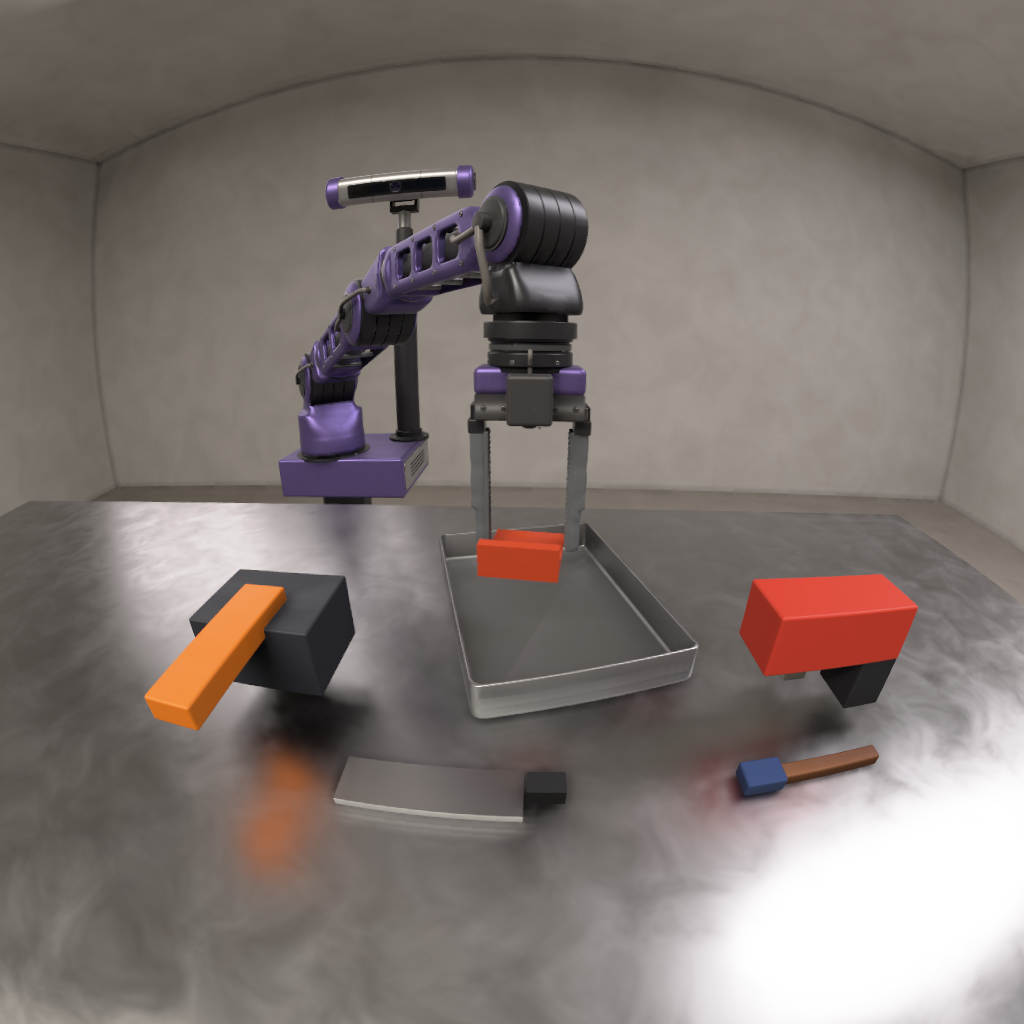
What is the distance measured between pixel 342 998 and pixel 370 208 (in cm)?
366.9

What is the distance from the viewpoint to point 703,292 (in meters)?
2.948

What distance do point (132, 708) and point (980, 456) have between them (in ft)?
16.791

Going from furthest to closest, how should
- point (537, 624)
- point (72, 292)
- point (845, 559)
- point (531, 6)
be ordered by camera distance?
point (72, 292) → point (531, 6) → point (845, 559) → point (537, 624)

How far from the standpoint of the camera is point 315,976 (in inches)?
5.54

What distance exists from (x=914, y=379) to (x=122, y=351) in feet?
22.714

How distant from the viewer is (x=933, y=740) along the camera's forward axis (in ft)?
0.817

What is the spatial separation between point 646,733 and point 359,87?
406.0cm

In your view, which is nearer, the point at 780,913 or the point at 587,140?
the point at 780,913

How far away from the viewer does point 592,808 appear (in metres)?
0.252

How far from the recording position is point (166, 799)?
22.2 centimetres

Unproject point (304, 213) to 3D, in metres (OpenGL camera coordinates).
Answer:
(-1.500, 2.157, -2.816)

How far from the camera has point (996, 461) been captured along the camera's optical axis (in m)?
2.607

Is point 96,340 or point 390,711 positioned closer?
point 390,711

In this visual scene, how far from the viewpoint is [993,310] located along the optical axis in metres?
2.391

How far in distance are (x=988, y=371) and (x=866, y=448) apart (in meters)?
1.492

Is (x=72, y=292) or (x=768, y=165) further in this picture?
(x=72, y=292)

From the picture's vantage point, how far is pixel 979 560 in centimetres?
222.8

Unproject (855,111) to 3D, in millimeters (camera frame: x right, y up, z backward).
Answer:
(2681, 3126, -2151)

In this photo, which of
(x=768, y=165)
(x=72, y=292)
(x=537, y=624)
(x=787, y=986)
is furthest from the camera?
(x=72, y=292)

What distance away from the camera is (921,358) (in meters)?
2.943

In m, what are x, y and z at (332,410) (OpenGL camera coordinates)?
(-0.355, 0.201, -0.900)

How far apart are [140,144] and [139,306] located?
1.577 m
